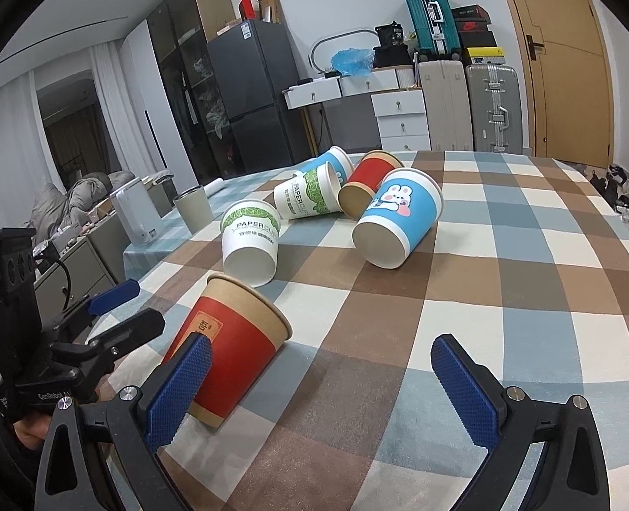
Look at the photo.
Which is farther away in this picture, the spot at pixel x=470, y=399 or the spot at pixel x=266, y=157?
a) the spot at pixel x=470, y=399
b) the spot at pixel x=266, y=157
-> b) the spot at pixel x=266, y=157
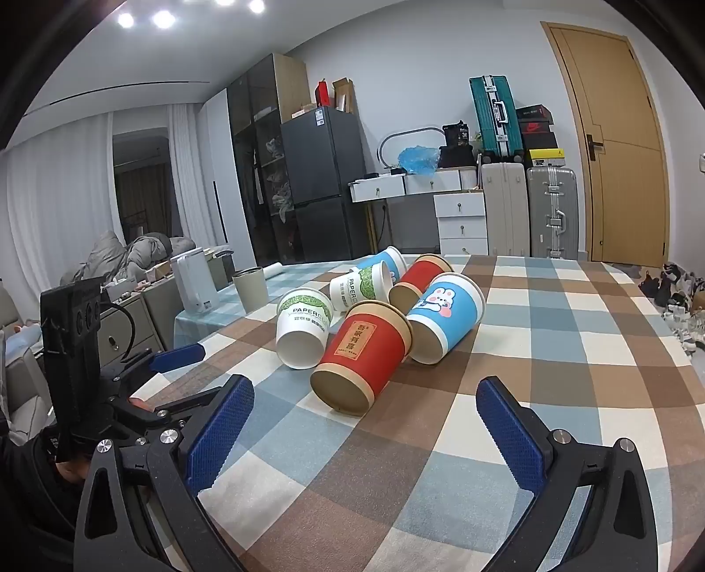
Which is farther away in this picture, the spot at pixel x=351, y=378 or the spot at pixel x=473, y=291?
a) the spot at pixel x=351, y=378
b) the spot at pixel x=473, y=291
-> b) the spot at pixel x=473, y=291
